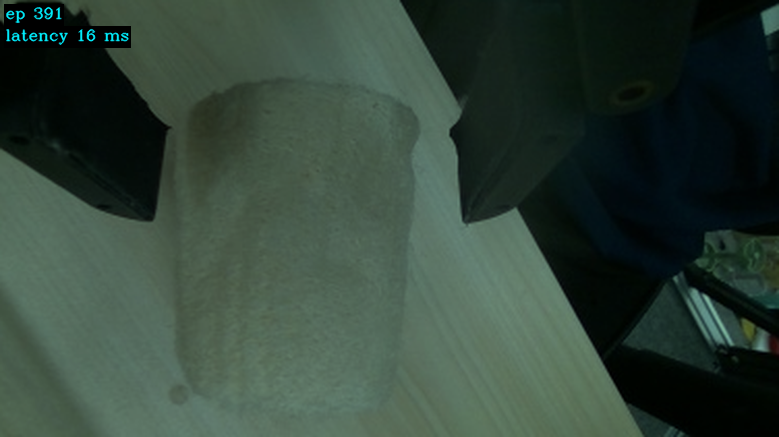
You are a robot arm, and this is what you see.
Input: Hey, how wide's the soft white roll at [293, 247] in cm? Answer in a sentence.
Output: I'd say 6 cm.
